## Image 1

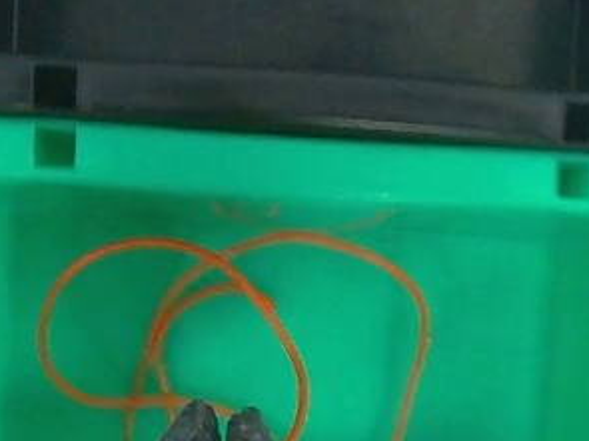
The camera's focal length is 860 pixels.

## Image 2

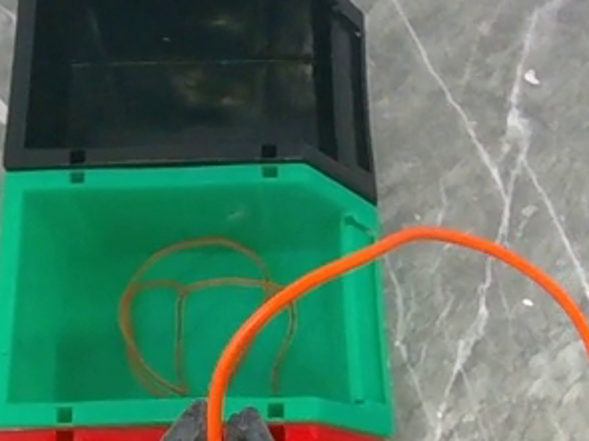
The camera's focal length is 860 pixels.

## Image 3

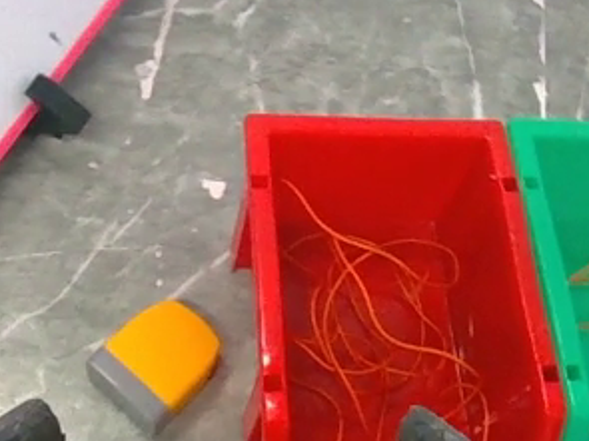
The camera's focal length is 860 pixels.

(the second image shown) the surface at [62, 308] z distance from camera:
450 mm
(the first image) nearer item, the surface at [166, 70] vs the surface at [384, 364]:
the surface at [166, 70]
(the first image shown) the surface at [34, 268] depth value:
215 mm
